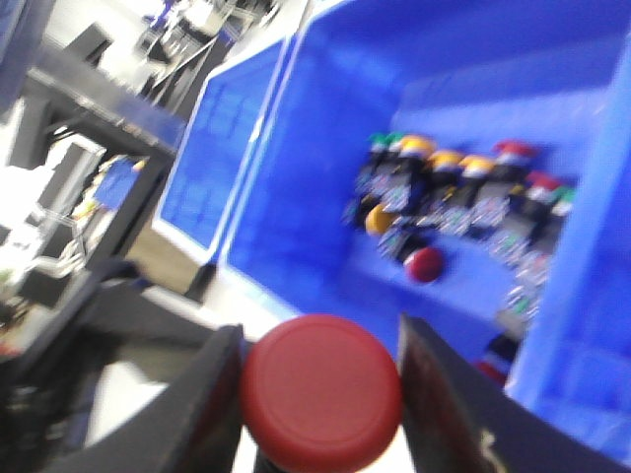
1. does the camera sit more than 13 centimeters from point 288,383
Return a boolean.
false
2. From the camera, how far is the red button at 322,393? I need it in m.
0.106 meters
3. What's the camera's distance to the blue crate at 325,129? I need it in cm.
61.2 centimeters
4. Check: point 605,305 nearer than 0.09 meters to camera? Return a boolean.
false
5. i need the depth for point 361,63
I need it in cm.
61.4 centimeters
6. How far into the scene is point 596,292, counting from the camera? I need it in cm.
21.6 centimeters
